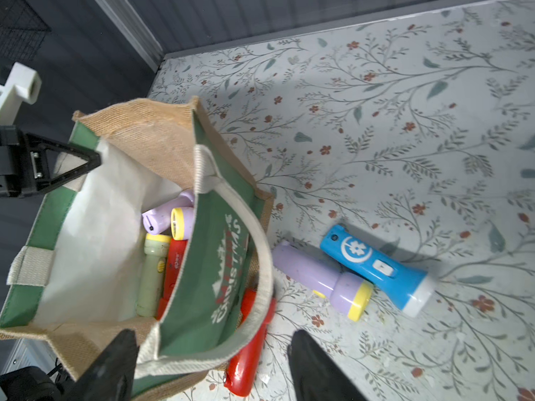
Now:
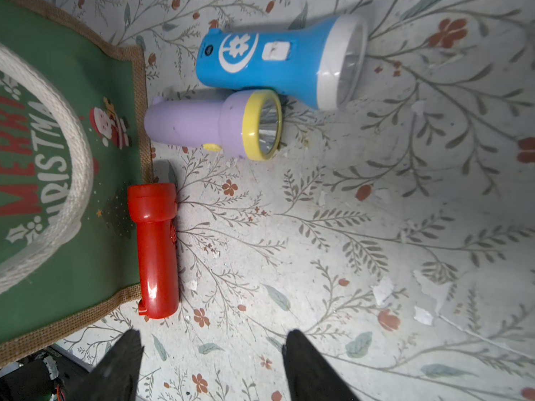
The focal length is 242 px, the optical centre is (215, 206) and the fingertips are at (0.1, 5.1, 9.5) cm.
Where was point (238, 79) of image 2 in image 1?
[351, 264]
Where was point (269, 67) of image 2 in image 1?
[376, 273]
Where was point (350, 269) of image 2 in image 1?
out of view
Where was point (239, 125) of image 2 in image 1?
[351, 298]
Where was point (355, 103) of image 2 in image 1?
[420, 312]
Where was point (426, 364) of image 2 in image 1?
out of view
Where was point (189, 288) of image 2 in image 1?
[261, 379]
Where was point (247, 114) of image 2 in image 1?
[358, 294]
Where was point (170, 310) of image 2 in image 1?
[245, 392]
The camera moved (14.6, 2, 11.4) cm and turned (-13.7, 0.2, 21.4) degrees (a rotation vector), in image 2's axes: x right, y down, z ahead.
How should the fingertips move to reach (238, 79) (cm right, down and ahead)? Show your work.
In image 1: (351, 264)
Lens distortion: small
Corrected for the turn = (351, 264) rotated by (13.7, -0.2, -21.4) degrees = (351, 154)
Shift in x = 351 - 238 = 113 px
Pixels from centre = 351 - 215 = 136 px
Depth = (focal length · move right - pixels from centre · move ahead) / shift = (242 · 14.6 - 136 · 11.4) / 113 = (3533.2 - 1550.4) / 113 = 1982.8 / 113 = 17.5 cm
Right of the camera ≈ 1.6 cm
Down from the camera ≈ -8.6 cm
From the fingertips = (right, down, depth) - fingertips = (1.6, -8.6, 17.5) - (0.1, 5.1, 9.5) = (1.5, -13.7, 8.0) cm
If I closed now, would that point be between the fingertips? no
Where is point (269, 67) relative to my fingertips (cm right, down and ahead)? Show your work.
In image 1: (376, 273)
Lens distortion: small
Corrected for the turn = (376, 273) rotated by (13.7, -0.2, -21.4) degrees = (376, 153)
Shift in x = 376 - 269 = 107 px
Pixels from centre = 376 - 215 = 161 px
Depth = (focal length · move right - pixels from centre · move ahead) / shift = (242 · 14.6 - 161 · 11.4) / 107 = (3533.2 - 1835.4) / 107 = 1697.8 / 107 = 15.9 cm
Right of the camera ≈ 3.6 cm
Down from the camera ≈ -8.6 cm
From the fingertips = (right, down, depth) - fingertips = (3.6, -8.6, 15.9) - (0.1, 5.1, 9.5) = (3.5, -13.7, 6.4) cm
If I closed now, would that point be between the fingertips? no
